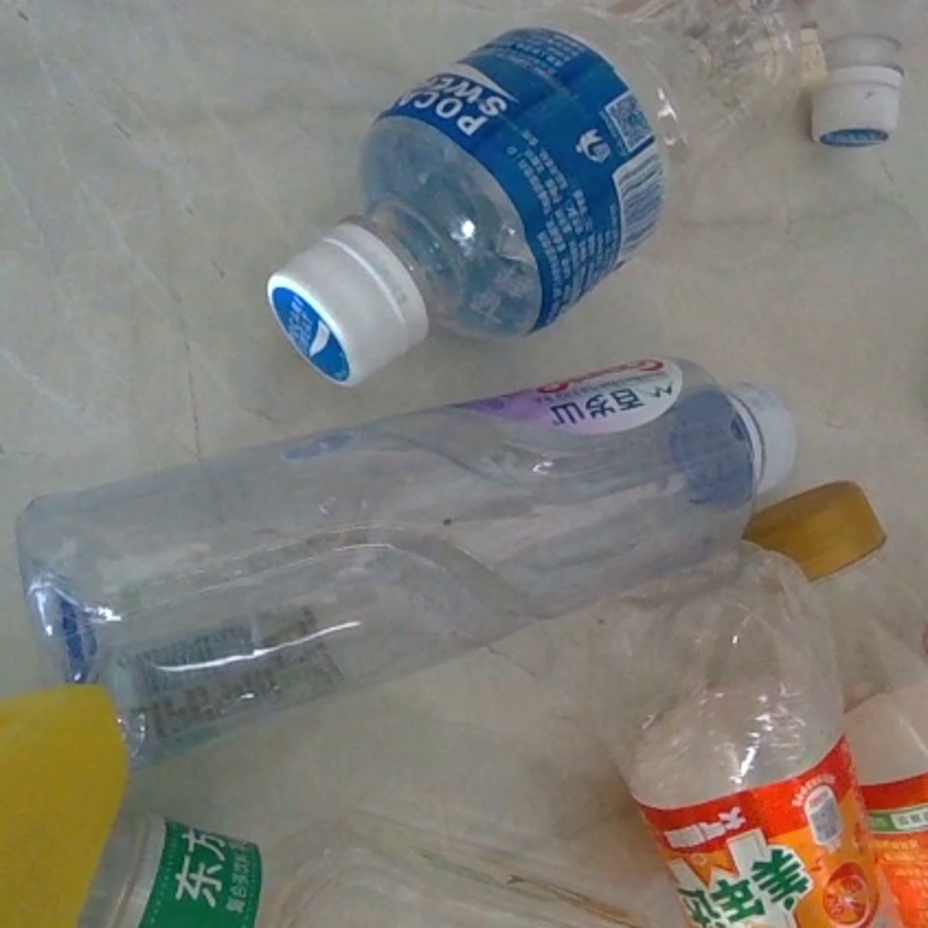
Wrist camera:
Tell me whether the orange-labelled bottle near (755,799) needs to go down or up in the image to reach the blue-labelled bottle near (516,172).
up

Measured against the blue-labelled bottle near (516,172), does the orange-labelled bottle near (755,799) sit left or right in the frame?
right

